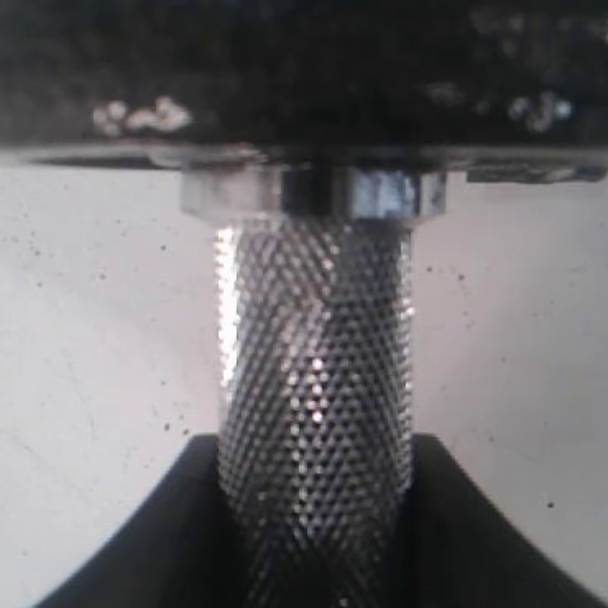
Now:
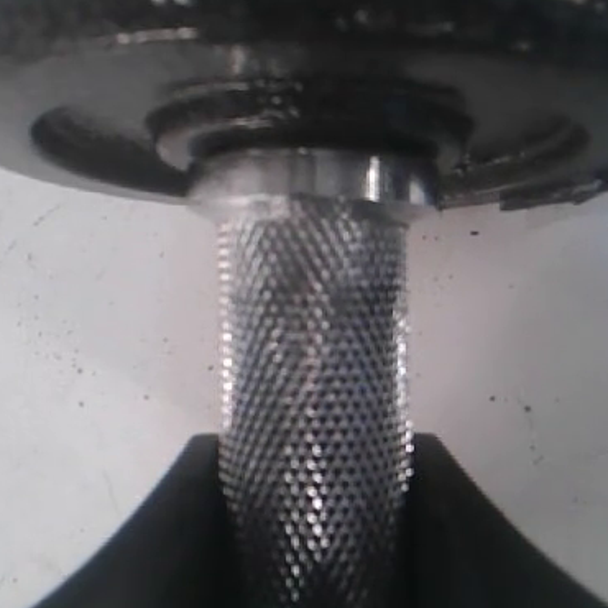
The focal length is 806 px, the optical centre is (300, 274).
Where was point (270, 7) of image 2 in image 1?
moved
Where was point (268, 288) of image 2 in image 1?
moved
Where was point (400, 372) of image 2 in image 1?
moved
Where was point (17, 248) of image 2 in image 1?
out of view
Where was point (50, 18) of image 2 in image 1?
moved
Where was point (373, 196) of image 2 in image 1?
moved
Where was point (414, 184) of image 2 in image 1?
moved
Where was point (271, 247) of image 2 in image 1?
moved
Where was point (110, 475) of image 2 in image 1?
[70, 352]
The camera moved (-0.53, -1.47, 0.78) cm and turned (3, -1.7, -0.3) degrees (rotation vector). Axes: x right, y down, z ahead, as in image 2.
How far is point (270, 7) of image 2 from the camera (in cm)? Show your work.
In image 1: it moved, so can't triangulate
Depth by eye: about 6.2 cm
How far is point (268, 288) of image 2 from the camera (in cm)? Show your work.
In image 1: it moved, so can't triangulate
Depth by eye: about 8.9 cm
